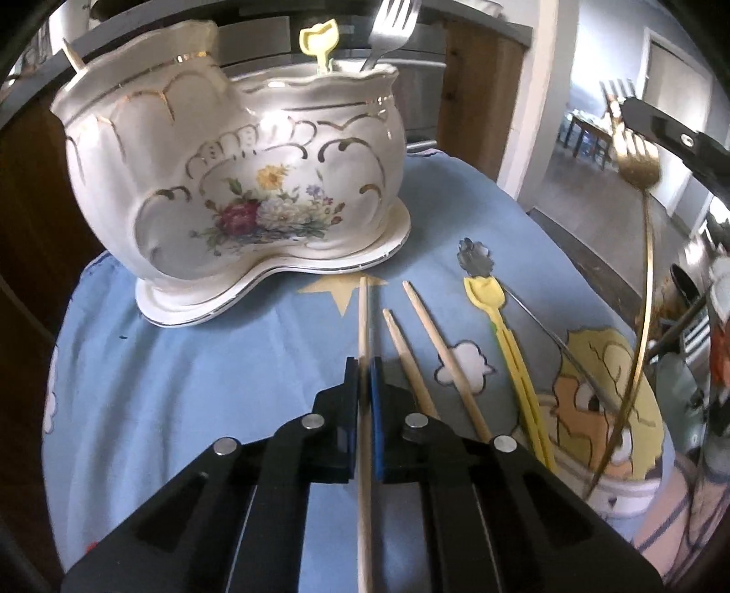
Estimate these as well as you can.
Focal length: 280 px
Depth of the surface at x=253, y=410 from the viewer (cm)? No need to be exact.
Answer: It's roughly 12 cm from the lens.
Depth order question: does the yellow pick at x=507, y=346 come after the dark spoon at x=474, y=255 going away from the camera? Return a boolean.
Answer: False
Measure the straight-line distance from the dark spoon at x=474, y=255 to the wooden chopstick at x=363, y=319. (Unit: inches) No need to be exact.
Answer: roughly 4 in
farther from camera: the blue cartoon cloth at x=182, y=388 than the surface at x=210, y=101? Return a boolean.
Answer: True
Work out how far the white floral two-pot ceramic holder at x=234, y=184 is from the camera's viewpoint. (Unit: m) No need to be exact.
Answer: 0.10 m from the camera.
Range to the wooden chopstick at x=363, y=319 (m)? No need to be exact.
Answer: 0.15 m.
